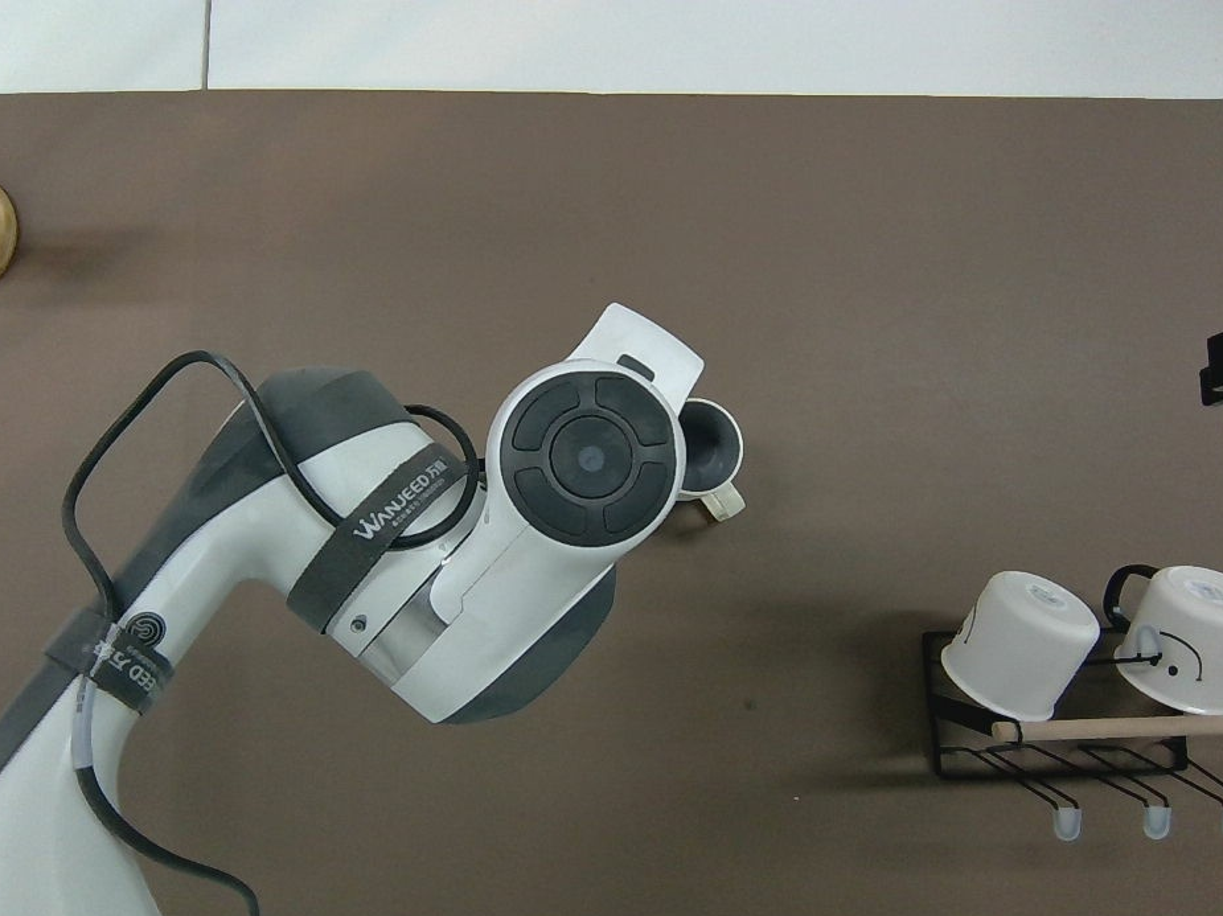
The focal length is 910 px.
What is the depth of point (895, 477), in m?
0.852
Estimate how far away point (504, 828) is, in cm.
81.9
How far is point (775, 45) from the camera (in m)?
0.911
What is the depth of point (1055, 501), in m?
0.850
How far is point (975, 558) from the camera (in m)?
0.845
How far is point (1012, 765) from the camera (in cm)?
81.8
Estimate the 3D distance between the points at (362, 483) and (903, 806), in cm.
65.9
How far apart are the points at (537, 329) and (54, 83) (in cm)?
54.8
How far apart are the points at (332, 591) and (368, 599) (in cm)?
1.5
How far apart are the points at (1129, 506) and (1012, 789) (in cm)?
28.6
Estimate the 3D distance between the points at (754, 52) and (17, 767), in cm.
87.8
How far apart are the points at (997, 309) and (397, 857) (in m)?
0.763
